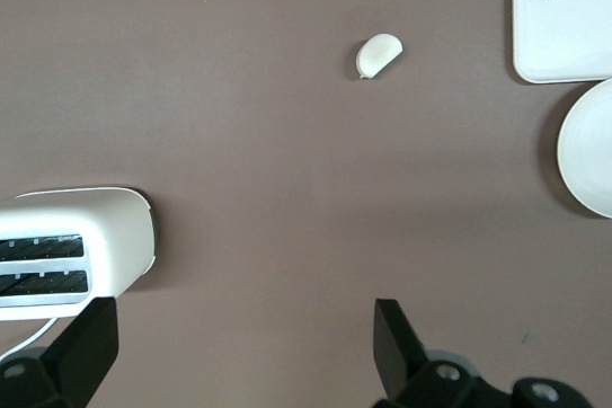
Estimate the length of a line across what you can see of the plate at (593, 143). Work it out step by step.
Physical size ≈ 17.2 cm
Edge pixels: (593, 87), (593, 211)
Apparent size = 211 - 87 = 124 px
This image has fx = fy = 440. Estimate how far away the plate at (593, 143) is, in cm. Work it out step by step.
Distance = focal length · physical size / apparent size = 440 · 17.2 / 124 = 61.0 cm
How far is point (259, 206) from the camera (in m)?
0.638
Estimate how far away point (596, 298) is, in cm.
62.6
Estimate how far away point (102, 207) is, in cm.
53.5
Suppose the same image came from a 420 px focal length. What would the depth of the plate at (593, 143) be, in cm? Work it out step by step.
Distance = focal length · physical size / apparent size = 420 · 17.2 / 124 = 58.3 cm
